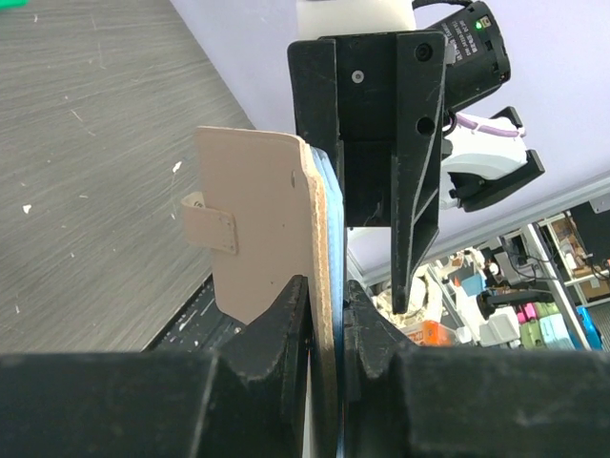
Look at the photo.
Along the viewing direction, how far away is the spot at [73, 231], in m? 0.466m.
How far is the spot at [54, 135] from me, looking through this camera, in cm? 49.4cm.
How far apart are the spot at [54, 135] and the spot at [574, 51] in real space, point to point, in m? 0.799m.
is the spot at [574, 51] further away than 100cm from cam No.
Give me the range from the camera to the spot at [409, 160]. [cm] 18.0cm.
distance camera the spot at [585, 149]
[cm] 73.9cm.
